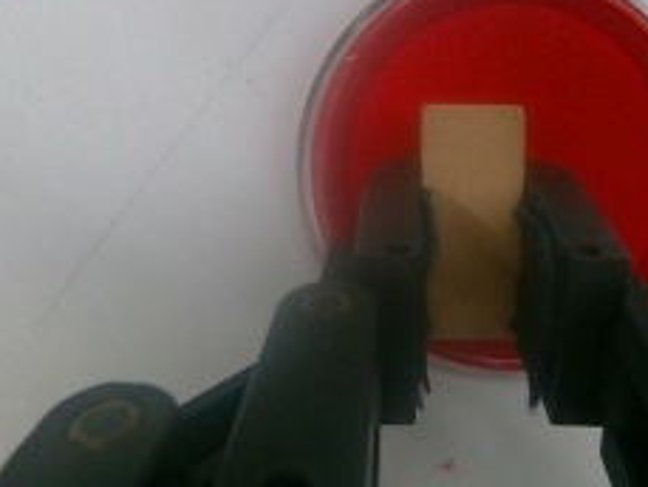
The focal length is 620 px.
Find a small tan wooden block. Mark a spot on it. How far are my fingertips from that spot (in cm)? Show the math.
Where the fingertips would meet: pixel (463, 228), depth ≈ 11.2 cm
Small tan wooden block: pixel (471, 134), depth ≈ 9.2 cm
Forward = object depth − fingertip depth = 9.2 − 11.2 = -2.0 cm
Right of the fingertips ≈ 0.0 cm
Down from the fingertips ≈ -1.5 cm
Distance = √(forward² + right² + down²) = √((-2.0)² + 0.0² + (-1.5)²) = 2.5 cm
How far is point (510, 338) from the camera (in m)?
0.094
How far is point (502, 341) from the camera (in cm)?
9.8
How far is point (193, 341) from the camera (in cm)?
12.5
